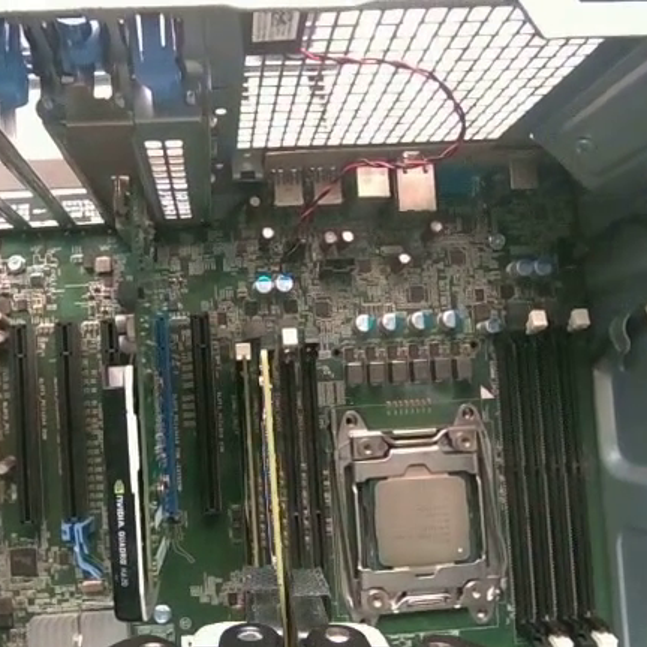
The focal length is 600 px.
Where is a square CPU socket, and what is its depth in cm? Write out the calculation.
Pixel: (421, 509)
Opposite edges: (373, 524), (469, 515)
Size in pixels = √((469 - 373)² + (524 - 515)²) = 96 px
Real size ≈ 4.5 cm
Depth = focal length × real size / size in pixels = 600 × 4.5 / 96 = 28.1 cm
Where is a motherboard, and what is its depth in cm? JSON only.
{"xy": [339, 400], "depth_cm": 27.9}
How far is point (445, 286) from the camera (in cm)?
28.4
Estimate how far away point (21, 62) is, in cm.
15.9
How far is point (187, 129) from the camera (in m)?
0.178
